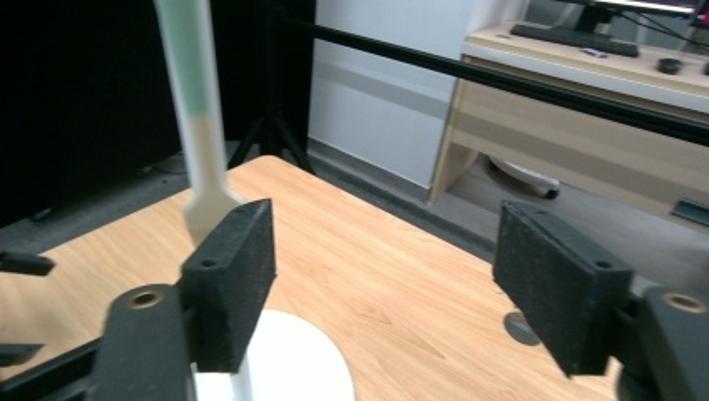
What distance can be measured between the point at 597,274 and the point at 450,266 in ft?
1.574

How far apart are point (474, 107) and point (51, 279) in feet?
4.367

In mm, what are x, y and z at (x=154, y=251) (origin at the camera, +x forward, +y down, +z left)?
(502, 71, 276)

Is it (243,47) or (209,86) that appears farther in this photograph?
(243,47)

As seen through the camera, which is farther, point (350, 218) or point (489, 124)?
point (489, 124)

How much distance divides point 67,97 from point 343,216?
1.211m

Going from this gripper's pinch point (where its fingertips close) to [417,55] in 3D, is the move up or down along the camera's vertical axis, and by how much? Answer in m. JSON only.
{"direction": "up", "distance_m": 0.448}

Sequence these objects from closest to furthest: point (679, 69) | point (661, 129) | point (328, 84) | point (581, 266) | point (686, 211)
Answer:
point (581, 266) → point (661, 129) → point (679, 69) → point (686, 211) → point (328, 84)

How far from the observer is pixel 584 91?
3.625 feet

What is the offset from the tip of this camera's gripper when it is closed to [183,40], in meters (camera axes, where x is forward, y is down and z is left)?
(0.034, -0.071, 0.078)

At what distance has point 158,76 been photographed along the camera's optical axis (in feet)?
4.796

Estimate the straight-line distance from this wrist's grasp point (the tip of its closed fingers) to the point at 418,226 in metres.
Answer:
1.431

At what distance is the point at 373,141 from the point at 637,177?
1015 millimetres

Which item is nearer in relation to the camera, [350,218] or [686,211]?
[350,218]

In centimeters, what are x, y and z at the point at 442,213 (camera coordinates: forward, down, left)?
(159.8, 5.7, -38.9)

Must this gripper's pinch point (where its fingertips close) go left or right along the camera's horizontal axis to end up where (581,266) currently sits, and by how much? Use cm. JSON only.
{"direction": "right", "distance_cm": 3.5}

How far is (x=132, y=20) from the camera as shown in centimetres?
129.5

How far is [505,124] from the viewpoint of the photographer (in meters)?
1.337

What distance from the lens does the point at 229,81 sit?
5.557 feet

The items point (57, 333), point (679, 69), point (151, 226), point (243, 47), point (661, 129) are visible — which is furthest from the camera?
point (243, 47)

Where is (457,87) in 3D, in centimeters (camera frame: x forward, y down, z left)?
(136.9, -42.4, -39.1)

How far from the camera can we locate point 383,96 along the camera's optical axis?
1582 mm

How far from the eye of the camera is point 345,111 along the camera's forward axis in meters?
1.752

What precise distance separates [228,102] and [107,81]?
530mm

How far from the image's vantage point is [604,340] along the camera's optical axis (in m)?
0.070

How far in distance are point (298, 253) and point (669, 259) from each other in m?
1.670

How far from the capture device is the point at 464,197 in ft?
5.617
